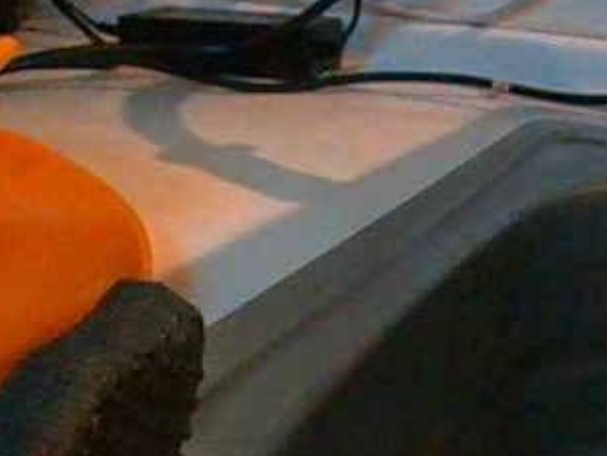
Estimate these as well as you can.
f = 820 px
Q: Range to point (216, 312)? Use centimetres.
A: Point (216, 312) sits about 21.5 cm away.
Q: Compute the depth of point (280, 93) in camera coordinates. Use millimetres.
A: 455 mm or so.
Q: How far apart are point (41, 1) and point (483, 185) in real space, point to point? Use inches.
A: Roughly 16.1 in.
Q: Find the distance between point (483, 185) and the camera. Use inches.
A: Looks like 12.4 in.
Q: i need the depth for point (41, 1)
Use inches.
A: I'd say 23.8 in.
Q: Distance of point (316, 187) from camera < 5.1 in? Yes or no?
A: no
